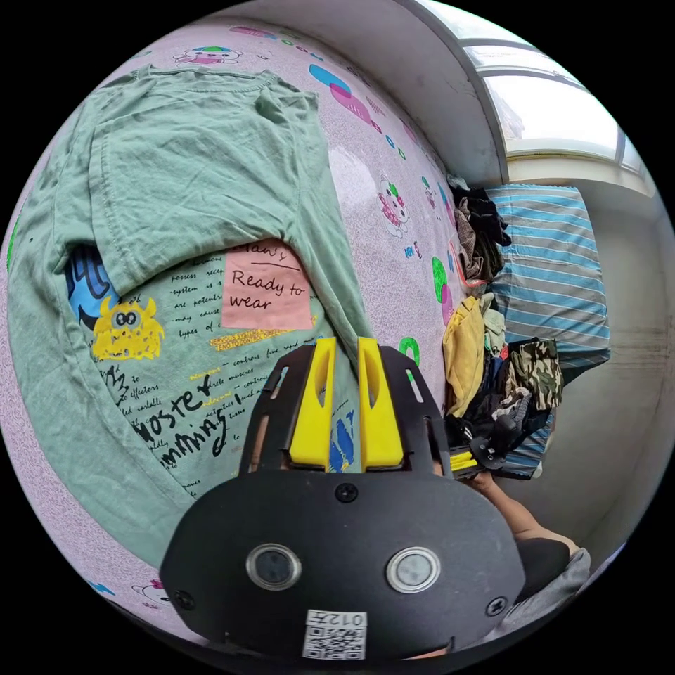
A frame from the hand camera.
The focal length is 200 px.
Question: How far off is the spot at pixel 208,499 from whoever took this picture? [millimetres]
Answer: About 40 millimeters.

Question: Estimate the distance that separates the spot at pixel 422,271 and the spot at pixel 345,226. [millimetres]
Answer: approx 242 millimeters

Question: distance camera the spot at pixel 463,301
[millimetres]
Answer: Somewhere near 704 millimeters.

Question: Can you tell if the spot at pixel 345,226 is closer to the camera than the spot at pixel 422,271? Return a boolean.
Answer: True

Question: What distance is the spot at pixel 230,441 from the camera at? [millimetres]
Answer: The depth is 130 millimeters.

